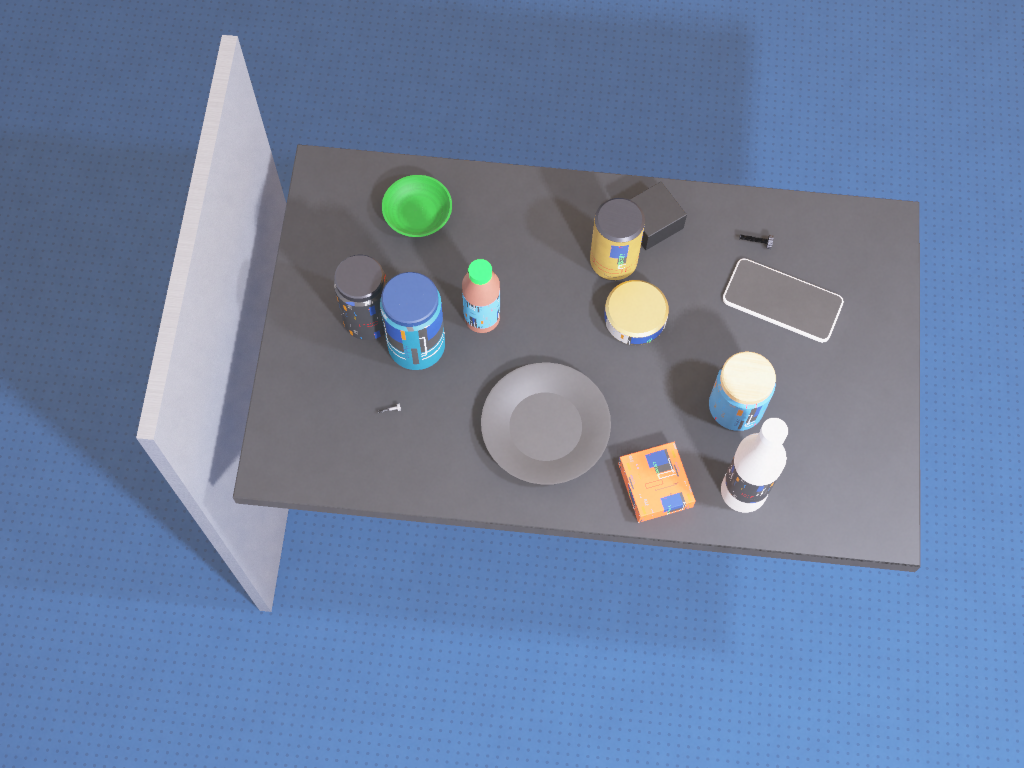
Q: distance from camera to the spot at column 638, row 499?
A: Depth: 183 cm.
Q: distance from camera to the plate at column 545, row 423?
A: Depth: 189 cm.
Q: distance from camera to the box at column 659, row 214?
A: Depth: 197 cm.
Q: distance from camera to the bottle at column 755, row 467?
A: Depth: 171 cm.
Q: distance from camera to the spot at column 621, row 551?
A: Depth: 250 cm.
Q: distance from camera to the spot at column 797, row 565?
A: Depth: 249 cm.
